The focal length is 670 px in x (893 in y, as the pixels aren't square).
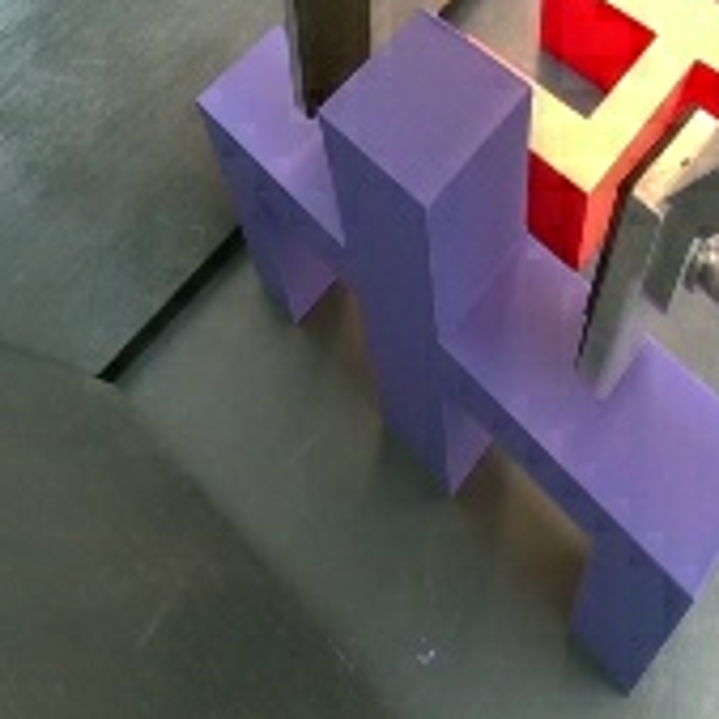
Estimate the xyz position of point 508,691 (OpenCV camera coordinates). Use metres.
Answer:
(0.040, 0.067, 0.177)

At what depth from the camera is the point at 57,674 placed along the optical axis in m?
0.139

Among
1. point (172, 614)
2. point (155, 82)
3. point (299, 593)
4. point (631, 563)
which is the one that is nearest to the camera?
point (631, 563)

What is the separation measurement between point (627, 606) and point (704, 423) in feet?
0.114

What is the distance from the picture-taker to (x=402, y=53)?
13.4cm

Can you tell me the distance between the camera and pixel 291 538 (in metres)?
0.204

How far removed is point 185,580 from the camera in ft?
0.573

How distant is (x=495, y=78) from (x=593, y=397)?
52 millimetres

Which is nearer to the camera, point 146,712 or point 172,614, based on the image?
point 146,712

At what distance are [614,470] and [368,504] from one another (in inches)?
3.62

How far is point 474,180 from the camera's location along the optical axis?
12.5cm

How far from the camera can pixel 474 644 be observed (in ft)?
0.601

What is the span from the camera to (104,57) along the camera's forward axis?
228 millimetres

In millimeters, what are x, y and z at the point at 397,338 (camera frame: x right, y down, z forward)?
(10, -4, 164)

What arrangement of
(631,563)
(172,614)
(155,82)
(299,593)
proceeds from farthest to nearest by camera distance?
(155,82) → (299,593) → (172,614) → (631,563)

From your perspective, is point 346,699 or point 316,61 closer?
point 316,61

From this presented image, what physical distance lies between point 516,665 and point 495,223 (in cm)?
9.4

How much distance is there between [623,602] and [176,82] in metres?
0.191

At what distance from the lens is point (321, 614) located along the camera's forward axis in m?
0.193

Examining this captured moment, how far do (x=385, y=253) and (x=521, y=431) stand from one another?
0.132 feet

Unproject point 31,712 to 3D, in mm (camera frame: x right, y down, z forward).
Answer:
(-61, 50, 131)

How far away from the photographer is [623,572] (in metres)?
0.133

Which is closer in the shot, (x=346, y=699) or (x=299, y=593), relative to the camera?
(x=346, y=699)
